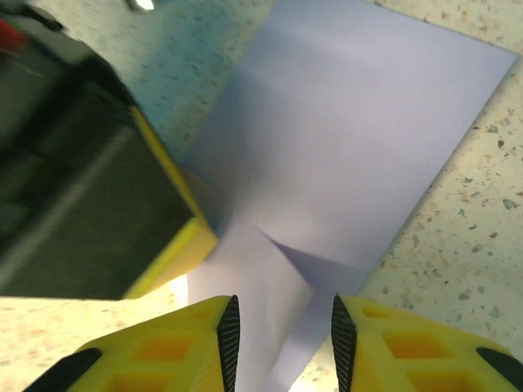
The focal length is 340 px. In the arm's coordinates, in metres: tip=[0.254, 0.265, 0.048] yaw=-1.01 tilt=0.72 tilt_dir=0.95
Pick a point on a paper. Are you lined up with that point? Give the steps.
Paper: at (349, 120)
Going straight down, the gripper lands at: (319, 295)
Gap right in the picture ≈ 0.015 m
Gap up in the picture ≈ 0.067 m
Picture right, in the arm's axes = (cos(yaw), sin(yaw)) = (cos(-1.01), sin(-1.01)) = (0.532, -0.847)
Picture up, in the arm's axes = (-sin(yaw), cos(yaw)) = (0.847, 0.532)
Move = gap right · picture right + gap up · picture up = 0.015 · (0.532, -0.847) + 0.067 · (0.847, 0.532) = (0.065, 0.023) m
New position = tip + move = (0.254, 0.265) + (0.065, 0.023) = (0.319, 0.288) m
Length of the move = √(0.065² + 0.023²) = 0.069 m
Lined up (within 0.02 m)? 0.069 ≥ 0.02, so no
